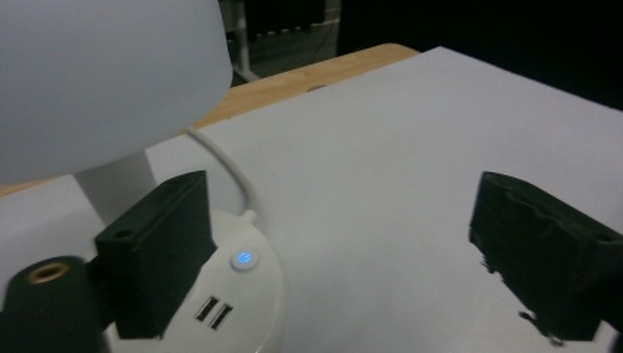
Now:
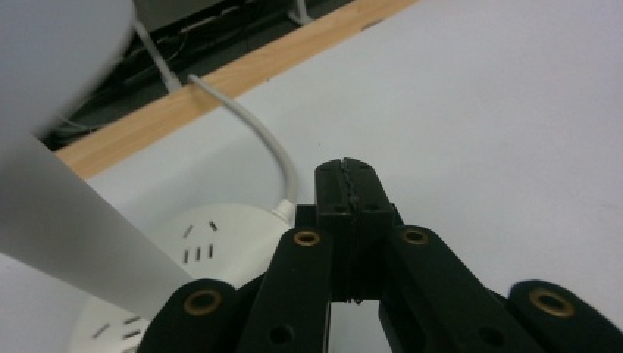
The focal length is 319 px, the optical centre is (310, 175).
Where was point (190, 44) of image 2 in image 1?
hidden
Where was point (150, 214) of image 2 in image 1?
hidden
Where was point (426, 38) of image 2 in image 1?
[358, 105]
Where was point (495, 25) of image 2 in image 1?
[407, 103]
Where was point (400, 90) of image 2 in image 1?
[338, 139]
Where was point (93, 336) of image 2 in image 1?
hidden
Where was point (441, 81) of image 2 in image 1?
[368, 137]
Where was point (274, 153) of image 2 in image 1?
[234, 177]
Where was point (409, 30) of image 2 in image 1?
[345, 96]
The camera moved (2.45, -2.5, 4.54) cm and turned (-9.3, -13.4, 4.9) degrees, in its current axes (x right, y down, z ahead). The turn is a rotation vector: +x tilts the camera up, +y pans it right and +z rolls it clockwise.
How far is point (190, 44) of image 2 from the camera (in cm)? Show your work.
Match in image 1: hidden, so can't triangulate
Depth ≈ 177.7 cm
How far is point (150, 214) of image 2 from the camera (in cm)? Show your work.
Match in image 1: hidden, so can't triangulate
Depth ≈ 21.4 cm
